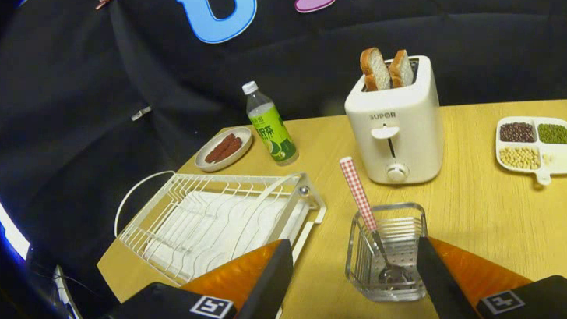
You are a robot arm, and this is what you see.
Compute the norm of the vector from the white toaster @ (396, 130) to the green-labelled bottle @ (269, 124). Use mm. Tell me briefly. Looks like 291 millimeters.
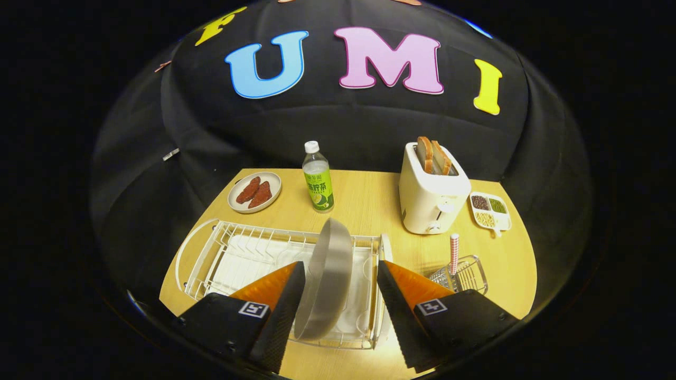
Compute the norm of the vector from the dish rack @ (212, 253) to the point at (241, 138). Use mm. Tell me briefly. Looks like 540 millimeters.
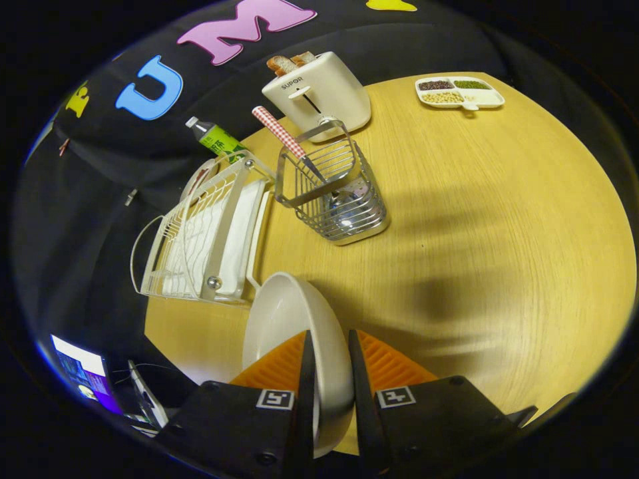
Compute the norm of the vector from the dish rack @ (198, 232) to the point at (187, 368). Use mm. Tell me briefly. Looks like 367 millimeters.
